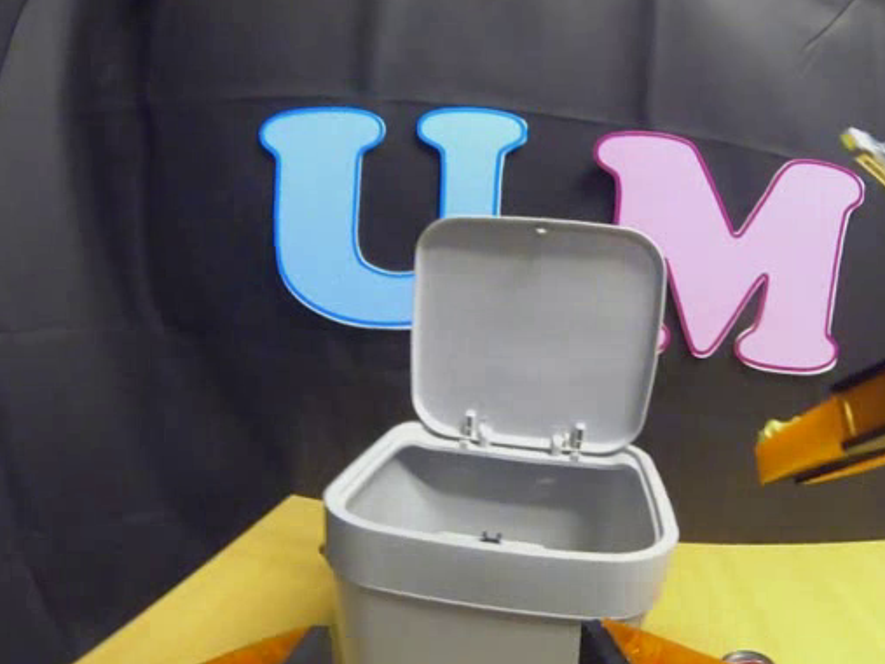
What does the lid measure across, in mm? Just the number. 195
